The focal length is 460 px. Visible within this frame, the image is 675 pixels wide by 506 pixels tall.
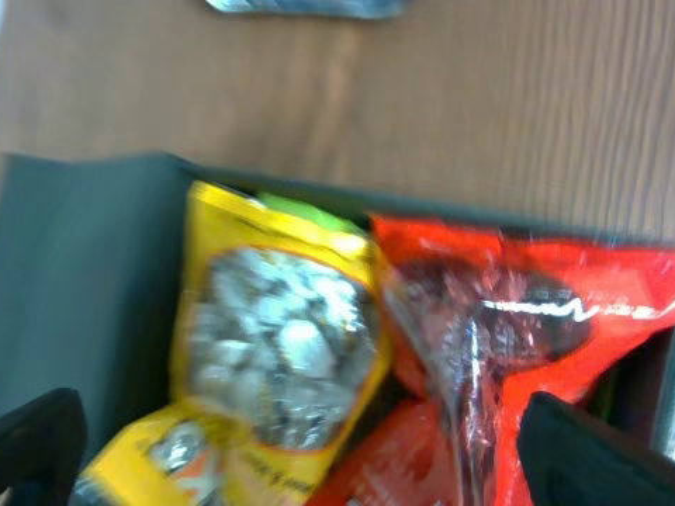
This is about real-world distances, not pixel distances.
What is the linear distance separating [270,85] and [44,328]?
219 mm

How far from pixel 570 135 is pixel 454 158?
0.164 ft

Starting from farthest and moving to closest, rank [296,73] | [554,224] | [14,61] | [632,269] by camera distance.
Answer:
[14,61] > [296,73] > [554,224] > [632,269]

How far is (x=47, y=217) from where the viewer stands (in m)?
0.314

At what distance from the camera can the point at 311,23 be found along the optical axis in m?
0.267

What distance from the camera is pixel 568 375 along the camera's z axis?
0.460ft

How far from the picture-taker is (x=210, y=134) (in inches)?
11.03

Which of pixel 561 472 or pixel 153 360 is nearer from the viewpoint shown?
pixel 561 472

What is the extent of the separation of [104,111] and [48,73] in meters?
0.079

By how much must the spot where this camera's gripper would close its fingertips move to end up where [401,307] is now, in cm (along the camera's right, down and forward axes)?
(3.0, -1.6, 6.0)

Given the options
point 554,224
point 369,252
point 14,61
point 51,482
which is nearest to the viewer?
point 51,482

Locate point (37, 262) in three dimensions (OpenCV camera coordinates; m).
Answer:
(-0.216, 0.007, 0.309)

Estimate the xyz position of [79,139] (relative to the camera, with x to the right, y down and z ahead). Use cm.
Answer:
(-19.0, -8.3, 31.9)

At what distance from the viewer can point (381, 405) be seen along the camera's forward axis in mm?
177

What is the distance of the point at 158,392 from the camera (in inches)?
8.66

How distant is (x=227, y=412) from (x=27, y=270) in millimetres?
235

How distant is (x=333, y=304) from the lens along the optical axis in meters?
0.176

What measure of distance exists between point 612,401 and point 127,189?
244 millimetres

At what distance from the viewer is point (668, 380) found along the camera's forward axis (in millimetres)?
189

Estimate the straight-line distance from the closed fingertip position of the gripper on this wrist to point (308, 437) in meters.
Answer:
0.078

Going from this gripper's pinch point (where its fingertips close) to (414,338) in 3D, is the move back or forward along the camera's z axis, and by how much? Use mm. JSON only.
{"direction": "forward", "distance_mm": 58}

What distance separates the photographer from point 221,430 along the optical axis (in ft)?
0.585

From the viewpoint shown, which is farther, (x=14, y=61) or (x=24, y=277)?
(x=14, y=61)

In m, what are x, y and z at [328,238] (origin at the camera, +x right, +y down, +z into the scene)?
(-0.004, -0.006, 0.179)

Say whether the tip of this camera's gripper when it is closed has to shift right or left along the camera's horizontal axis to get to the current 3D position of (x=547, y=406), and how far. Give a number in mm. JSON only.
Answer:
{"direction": "right", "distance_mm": 49}

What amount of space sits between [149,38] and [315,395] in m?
0.277

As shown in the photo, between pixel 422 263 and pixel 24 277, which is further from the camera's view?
pixel 24 277
